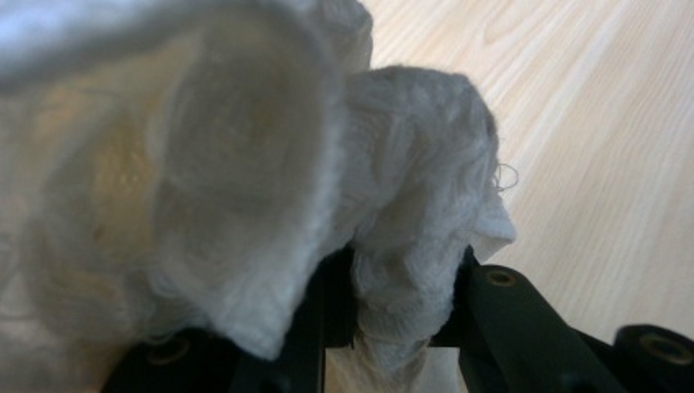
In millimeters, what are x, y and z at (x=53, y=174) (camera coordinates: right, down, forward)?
(-52, -4, 63)

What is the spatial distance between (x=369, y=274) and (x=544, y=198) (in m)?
0.132

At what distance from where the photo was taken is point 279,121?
0.065 metres

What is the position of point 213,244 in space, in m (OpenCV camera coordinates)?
(-0.024, 0.009, 0.064)

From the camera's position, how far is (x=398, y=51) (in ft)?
0.797

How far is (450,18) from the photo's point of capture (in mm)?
250

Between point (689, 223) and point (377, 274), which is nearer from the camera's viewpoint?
point (377, 274)

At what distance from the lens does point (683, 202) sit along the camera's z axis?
155mm

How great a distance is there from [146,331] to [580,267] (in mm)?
160

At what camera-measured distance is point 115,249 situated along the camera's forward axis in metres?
0.061

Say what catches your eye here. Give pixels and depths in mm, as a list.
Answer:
- bunched white cloth (410, 246): 70 mm

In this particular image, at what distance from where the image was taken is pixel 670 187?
15.9 cm

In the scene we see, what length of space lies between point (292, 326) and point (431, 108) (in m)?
0.047

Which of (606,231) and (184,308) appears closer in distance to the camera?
(184,308)

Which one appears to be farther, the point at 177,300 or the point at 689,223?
the point at 689,223

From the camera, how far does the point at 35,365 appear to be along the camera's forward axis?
60 mm

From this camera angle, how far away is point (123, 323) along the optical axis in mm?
61
